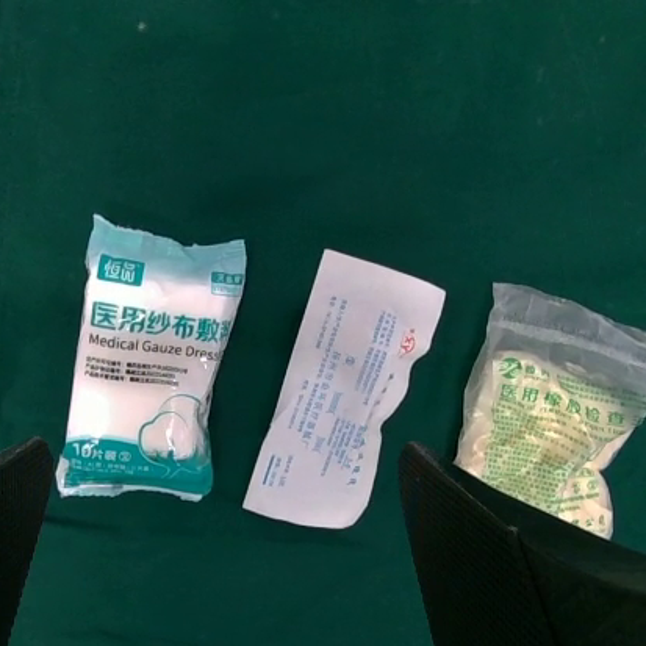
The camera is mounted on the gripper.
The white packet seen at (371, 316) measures 4.7 centimeters across.
